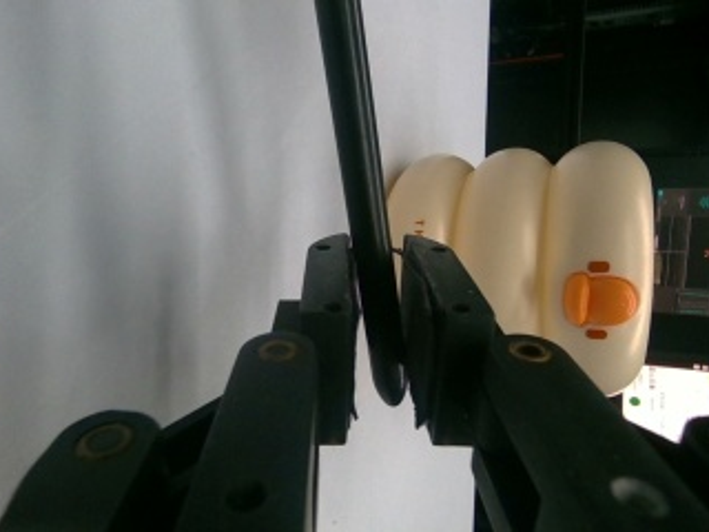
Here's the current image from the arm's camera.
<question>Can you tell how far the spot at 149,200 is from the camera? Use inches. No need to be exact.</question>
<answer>It's 4 inches away.</answer>
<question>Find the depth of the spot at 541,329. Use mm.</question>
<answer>The spot at 541,329 sits about 172 millimetres away.</answer>
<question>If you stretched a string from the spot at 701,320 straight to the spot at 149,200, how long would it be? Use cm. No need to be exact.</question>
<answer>They're about 233 centimetres apart.</answer>
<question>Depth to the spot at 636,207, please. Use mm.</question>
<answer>Depth: 162 millimetres.</answer>
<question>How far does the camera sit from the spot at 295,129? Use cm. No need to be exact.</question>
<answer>Estimated at 14 centimetres.</answer>
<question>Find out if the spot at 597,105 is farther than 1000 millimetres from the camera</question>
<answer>Yes</answer>
